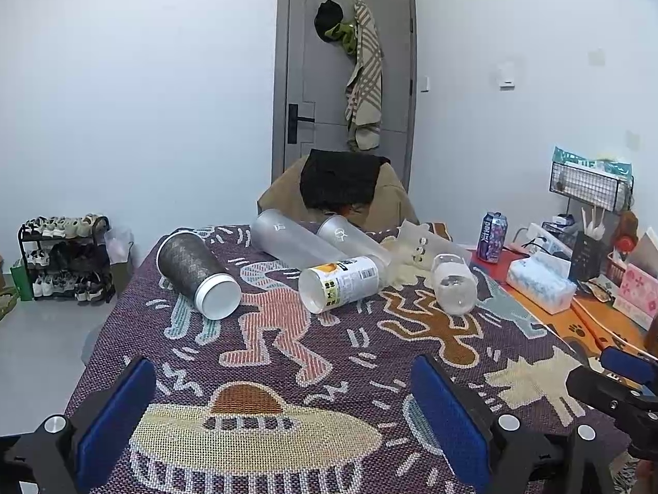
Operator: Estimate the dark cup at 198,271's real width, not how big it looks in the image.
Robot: Roughly 75 mm.
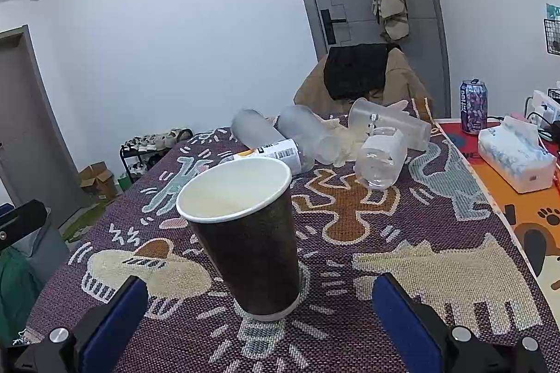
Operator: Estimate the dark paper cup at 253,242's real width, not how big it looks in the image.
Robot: Roughly 71 mm.
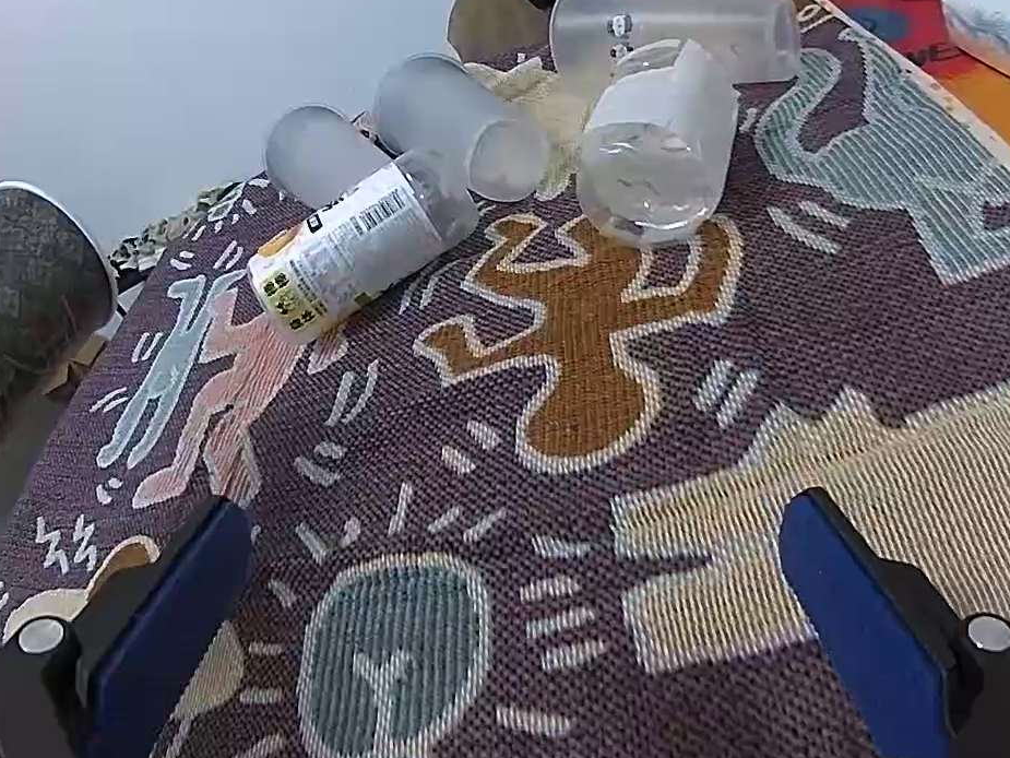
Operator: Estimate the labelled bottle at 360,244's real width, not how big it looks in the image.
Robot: Roughly 58 mm.
